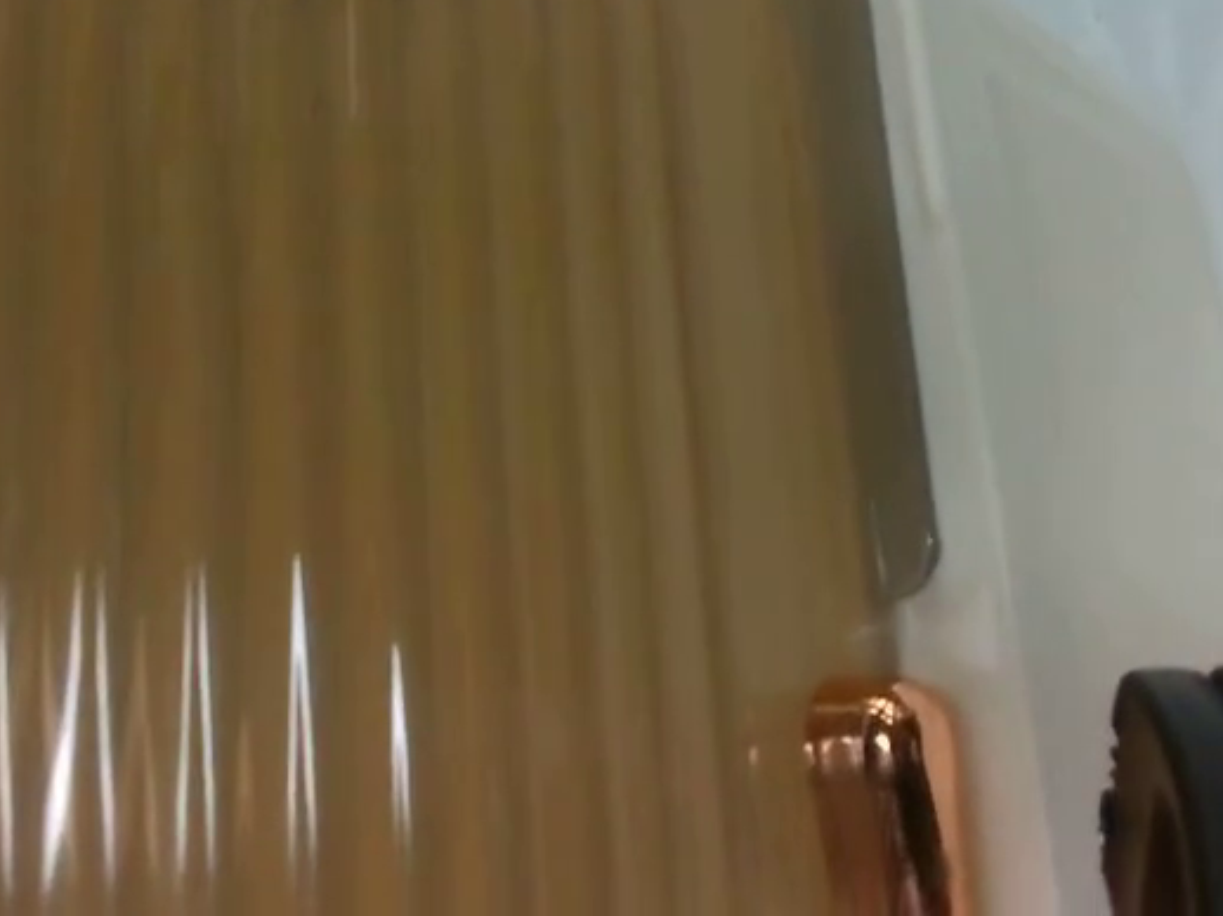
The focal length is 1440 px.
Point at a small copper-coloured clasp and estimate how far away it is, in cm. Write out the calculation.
Pixel: (886, 777)
Endpoints: (818, 811), (929, 790)
Span in the image = √((929 - 818)² + (811 - 790)²) = 113 px
True span ≈ 1.3 cm
Distance from the camera = focal length × true span / span in the image = 1440 × 1.3 / 113 = 16.6 cm
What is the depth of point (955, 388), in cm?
16.9
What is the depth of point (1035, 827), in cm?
15.6
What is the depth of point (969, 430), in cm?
16.8
